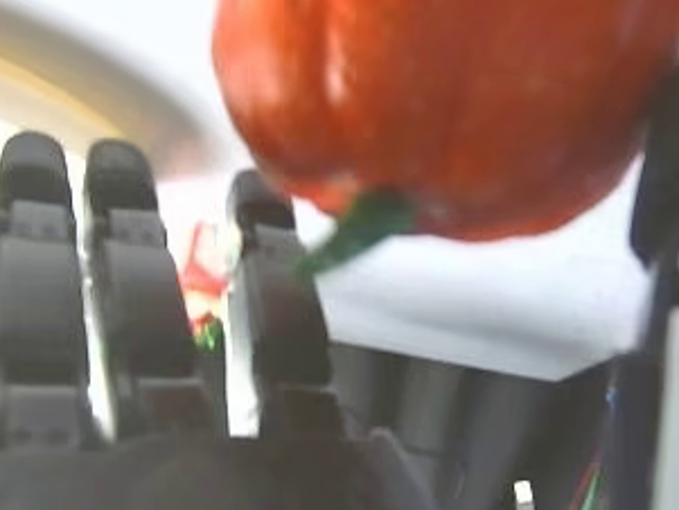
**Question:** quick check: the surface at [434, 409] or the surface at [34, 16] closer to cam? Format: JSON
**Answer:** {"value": "surface at [34, 16]"}

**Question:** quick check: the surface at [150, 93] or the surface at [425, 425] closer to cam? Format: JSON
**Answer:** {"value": "surface at [150, 93]"}

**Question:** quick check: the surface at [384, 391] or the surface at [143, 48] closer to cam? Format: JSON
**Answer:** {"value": "surface at [143, 48]"}

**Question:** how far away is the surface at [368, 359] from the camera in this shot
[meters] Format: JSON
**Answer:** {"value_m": 1.042}

